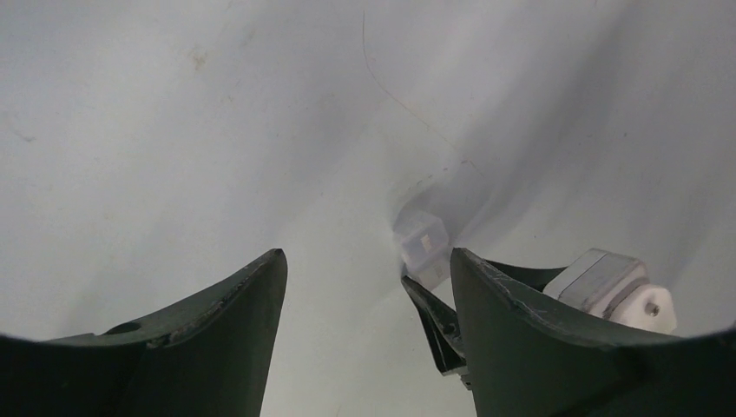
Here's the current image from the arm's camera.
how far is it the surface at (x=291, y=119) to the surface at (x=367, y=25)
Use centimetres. 7.9
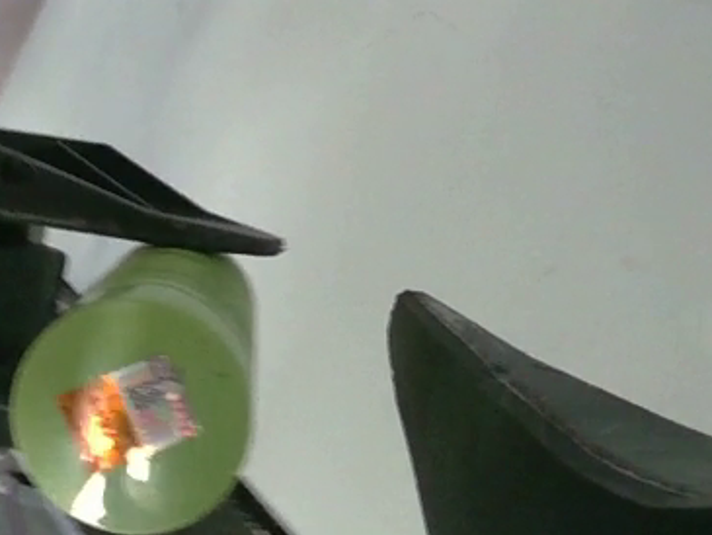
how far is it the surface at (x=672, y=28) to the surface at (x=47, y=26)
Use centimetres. 51.6
